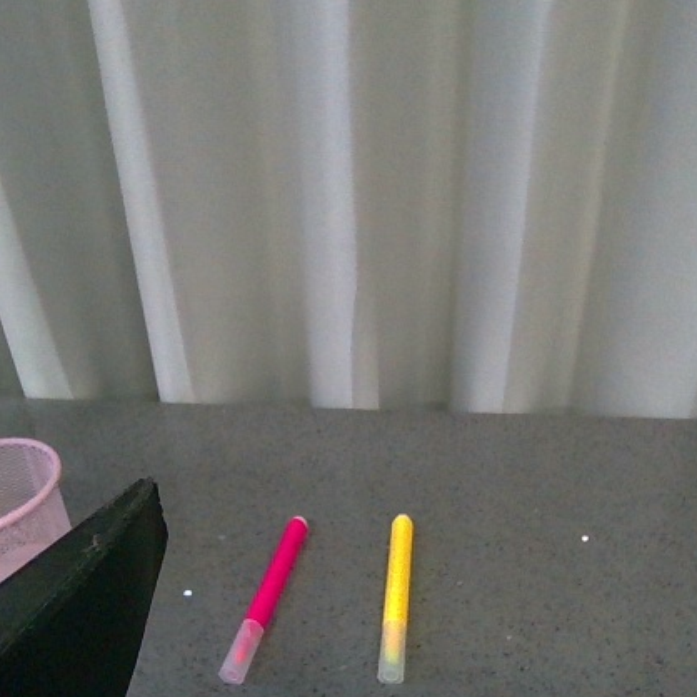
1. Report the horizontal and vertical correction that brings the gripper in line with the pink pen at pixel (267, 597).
7.7 cm left, 29.1 cm down
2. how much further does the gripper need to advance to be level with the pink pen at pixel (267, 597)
22.3 cm
